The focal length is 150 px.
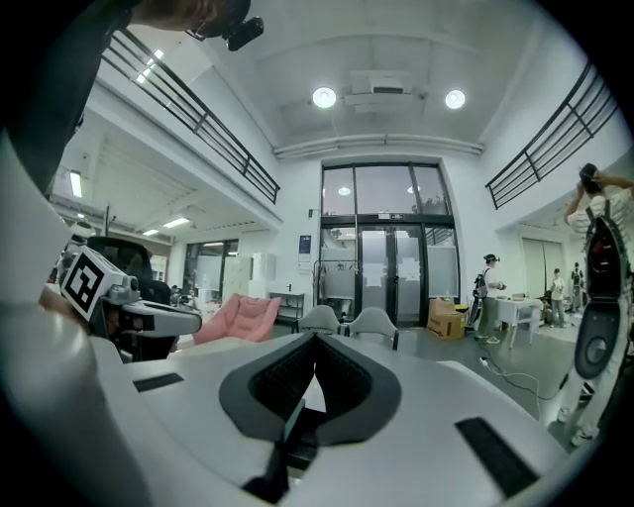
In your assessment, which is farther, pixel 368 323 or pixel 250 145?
pixel 250 145

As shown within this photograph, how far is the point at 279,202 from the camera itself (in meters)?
3.96

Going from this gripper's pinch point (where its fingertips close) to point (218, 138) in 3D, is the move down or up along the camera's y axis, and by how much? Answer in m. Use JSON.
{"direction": "up", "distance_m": 2.210}

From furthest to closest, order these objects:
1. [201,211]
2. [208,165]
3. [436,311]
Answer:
[201,211] → [436,311] → [208,165]

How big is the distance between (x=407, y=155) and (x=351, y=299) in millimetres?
4154

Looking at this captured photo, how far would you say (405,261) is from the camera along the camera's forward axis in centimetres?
325.5

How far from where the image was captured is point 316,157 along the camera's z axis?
387.5cm

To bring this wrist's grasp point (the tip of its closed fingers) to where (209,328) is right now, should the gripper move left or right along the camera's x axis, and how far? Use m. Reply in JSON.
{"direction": "left", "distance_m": 1.007}

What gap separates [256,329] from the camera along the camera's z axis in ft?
4.39

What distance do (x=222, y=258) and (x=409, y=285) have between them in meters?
5.39

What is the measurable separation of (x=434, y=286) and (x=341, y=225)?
2748 millimetres

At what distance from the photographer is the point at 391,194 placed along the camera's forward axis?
352.3cm

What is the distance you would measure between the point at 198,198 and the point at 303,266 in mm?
2646

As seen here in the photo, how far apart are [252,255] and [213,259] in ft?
5.80

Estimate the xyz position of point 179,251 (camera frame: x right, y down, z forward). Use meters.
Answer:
(-5.245, -0.274, 4.541)

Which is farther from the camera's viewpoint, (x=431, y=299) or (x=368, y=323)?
(x=431, y=299)

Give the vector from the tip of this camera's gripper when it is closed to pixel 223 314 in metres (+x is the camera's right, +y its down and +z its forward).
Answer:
(-0.983, 0.545, 1.276)

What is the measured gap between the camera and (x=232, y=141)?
2.28 metres

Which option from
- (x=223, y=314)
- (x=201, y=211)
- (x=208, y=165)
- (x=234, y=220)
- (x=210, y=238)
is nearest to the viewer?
(x=223, y=314)

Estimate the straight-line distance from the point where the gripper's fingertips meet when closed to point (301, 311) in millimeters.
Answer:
3482

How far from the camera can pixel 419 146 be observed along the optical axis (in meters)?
3.10

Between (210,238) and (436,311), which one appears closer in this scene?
(436,311)

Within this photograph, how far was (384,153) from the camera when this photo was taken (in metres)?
3.37

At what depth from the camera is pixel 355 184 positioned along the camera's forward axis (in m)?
3.79

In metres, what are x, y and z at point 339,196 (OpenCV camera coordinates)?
(0.606, -1.661, 3.832)

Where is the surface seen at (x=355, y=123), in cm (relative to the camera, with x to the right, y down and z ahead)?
(103.9, -366.0, 317.2)

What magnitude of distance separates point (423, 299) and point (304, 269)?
293.1 cm
